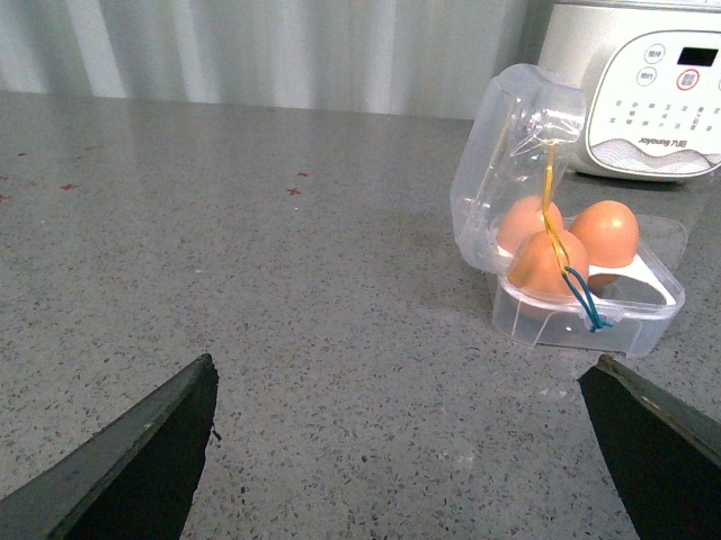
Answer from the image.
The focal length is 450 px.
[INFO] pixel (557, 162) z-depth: 22.1 centimetres
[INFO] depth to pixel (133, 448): 7.0 centimetres
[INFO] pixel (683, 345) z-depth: 26.7 centimetres
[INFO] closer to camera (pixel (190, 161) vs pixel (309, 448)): pixel (309, 448)
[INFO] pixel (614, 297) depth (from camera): 26.8 centimetres
